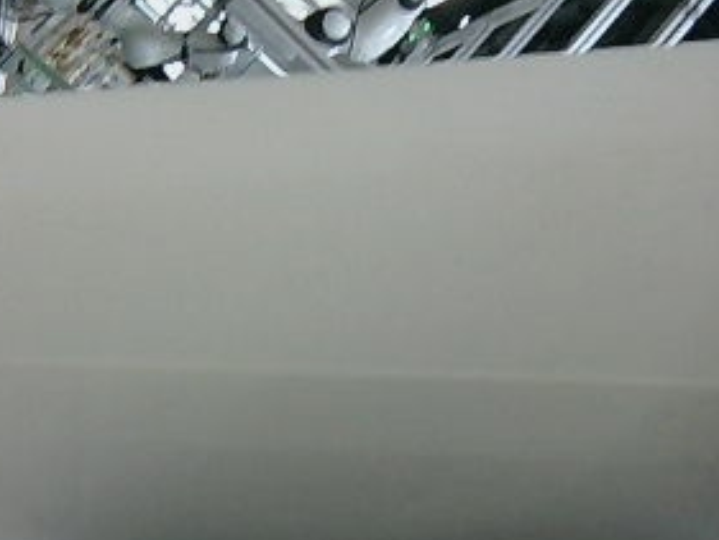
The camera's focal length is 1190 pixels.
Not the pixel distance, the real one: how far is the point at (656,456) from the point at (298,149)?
About 45 millimetres apart.
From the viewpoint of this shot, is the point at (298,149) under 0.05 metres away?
no
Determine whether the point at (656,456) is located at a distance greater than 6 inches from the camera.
no
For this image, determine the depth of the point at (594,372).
It's 105 millimetres away.
